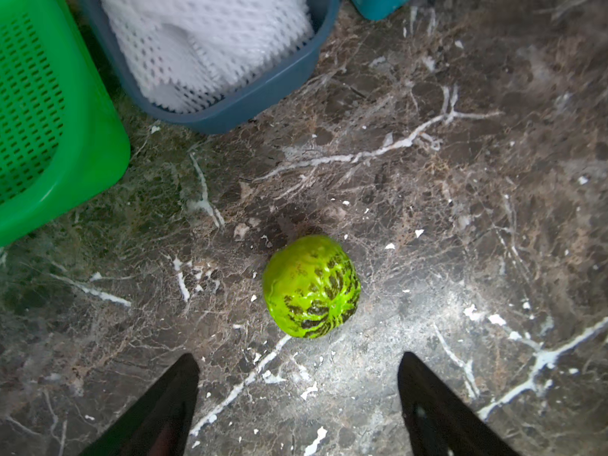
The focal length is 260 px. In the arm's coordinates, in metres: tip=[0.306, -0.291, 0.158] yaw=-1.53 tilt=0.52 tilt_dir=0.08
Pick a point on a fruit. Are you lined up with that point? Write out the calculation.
Fruit: at (311, 282)
Where the gripper would land: (298, 311)
Offset right in the picture ≈ 0.009 m
Offset up in the picture ≈ 0.017 m
Picture right, in the arm's axes = (cos(yaw), sin(yaw)) = (cos(-1.53), sin(-1.53)) = (0.041, -0.999)
Picture up, in the arm's axes = (-sin(yaw), cos(yaw)) = (0.999, 0.041)
Move = offset right × picture right + offset up × picture up = 0.009 × (0.041, -0.999) + 0.017 × (0.999, 0.041) = (0.017, -0.008) m
Goal = tip + move = (0.306, -0.291) + (0.017, -0.008) = (0.323, -0.299) m
Length of the move = √(0.017² + (-0.008)²) = 0.019 m
Lined up (within 0.02 m)? 0.019 < 0.02, so yes
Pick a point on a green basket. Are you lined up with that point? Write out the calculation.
Green basket: at (34, 144)
Where the gripper would land: (298, 311)
Offset right in the picture ≈ -0.246 m
Offset up in the picture ≈ 0.124 m
Picture right, in the arm's axes = (cos(yaw), sin(yaw)) = (cos(-1.53), sin(-1.53)) = (0.041, -0.999)
Picture up, in the arm's axes = (-sin(yaw), cos(yaw)) = (0.999, 0.041)
Move = offset right × picture right + offset up × picture up = -0.246 × (0.041, -0.999) + 0.124 × (0.999, 0.041) = (0.114, 0.251) m
Goal = tip + move = (0.306, -0.291) + (0.114, 0.251) = (0.420, -0.040) m
Length of the move = √(0.114² + 0.251²) = 0.276 m
Lined up (within 0.02 m)? 0.276 ≥ 0.02, so no
